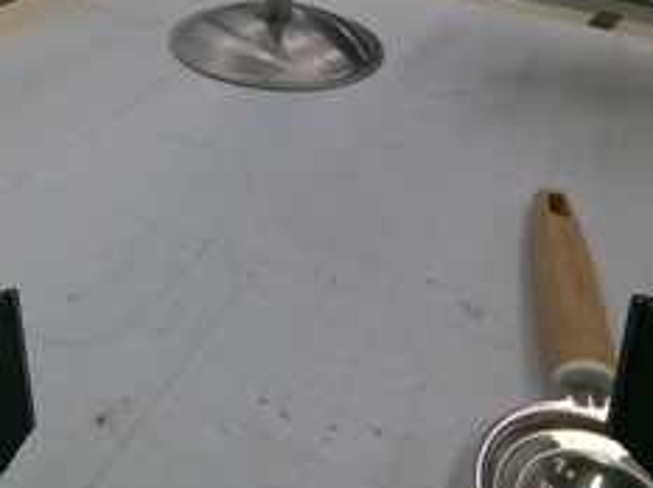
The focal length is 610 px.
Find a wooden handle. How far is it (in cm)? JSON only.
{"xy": [578, 337], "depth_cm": 20.6}
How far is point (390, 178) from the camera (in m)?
0.308
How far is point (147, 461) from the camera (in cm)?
18.4
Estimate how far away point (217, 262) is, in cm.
25.2
